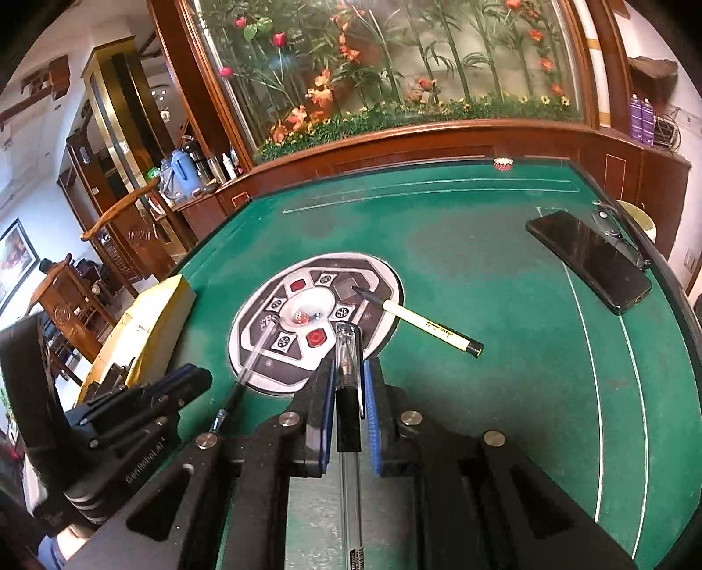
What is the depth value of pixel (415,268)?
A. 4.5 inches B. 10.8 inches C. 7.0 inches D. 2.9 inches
B. 10.8 inches

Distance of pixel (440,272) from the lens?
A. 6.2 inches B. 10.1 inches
B. 10.1 inches

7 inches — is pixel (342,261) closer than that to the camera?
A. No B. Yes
A. No

